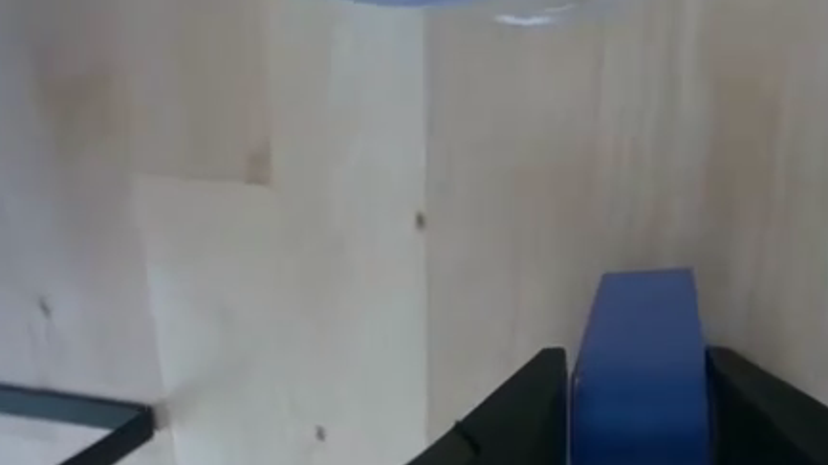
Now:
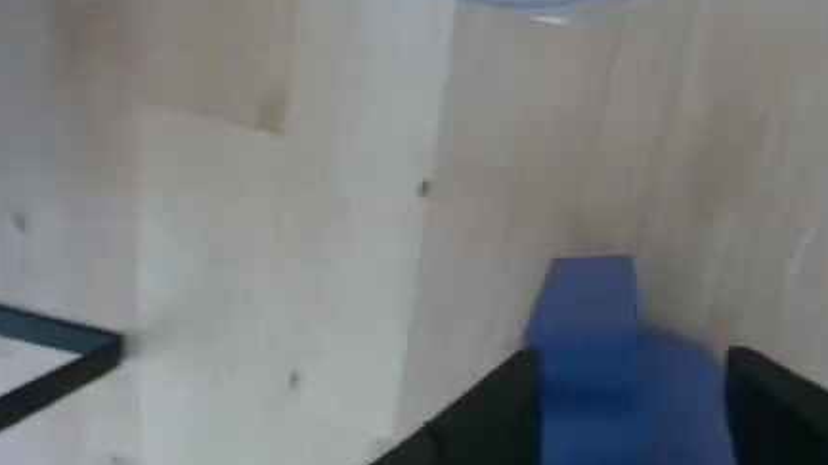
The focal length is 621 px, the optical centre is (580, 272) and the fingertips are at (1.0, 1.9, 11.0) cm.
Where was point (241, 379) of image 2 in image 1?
[269, 439]
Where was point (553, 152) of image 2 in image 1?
[549, 165]
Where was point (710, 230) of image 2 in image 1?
[734, 228]
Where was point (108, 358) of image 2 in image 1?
[141, 430]
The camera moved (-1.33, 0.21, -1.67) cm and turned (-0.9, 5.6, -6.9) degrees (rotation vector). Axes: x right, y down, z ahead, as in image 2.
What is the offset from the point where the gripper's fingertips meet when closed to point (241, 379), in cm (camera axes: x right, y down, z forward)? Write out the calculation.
Match in image 1: (269, 439)
Lens distortion: small
Corrected for the turn = (269, 439) rotated by (0.9, -5.6, 6.9) degrees = (172, 394)
Parallax in x = 172 - 241 = -69 px
Pixels from centre = 172 - 580 = -408 px
Depth = (focal length × move right - pixels from centre × move ahead) / parallax = (621 × (-1.33) - (-408) × (-1.67)) / (-69) = (-825.93 - 681.36) / (-69) = -1507.29 / (-69) = 21.8 cm
Right of the camera = (x - centre x) × depth / focal length = (241 - 580) × 21.8 / 621 = -11.9 cm
Down from the camera = (y - centre y) × depth / focal length = (379 - 272) × 21.8 / 621 = 3.8 cm
From the fingertips = (right, down, depth) - fingertips = (-11.9, 3.8, 21.8) - (1.0, 1.9, 11.0) = (-12.9, 1.9, 10.8) cm
Between the fingers? no
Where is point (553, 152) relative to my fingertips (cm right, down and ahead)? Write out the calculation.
Match in image 1: (549, 165)
Lens distortion: small
Corrected for the turn = (549, 165) rotated by (0.9, -5.6, 6.9) degrees = (502, 147)
Parallax in x = 502 - 553 = -51 px
Pixels from centre = 502 - 580 = -78 px
Depth = (focal length × move right - pixels from centre × move ahead) / parallax = (621 × (-1.33) - (-78) × (-1.67)) / (-51) = (-825.93 - 130.26) / (-51) = -956.19 / (-51) = 18.7 cm
Right of the camera = (x - centre x) × depth / focal length = (553 - 580) × 18.7 / 621 = -0.8 cm
Down from the camera = (y - centre y) × depth / focal length = (152 - 272) × 18.7 / 621 = -3.6 cm
From the fingertips = (right, down, depth) - fingertips = (-0.8, -3.6, 18.7) - (1.0, 1.9, 11.0) = (-1.8, -5.5, 7.7) cm
Between the fingers? no
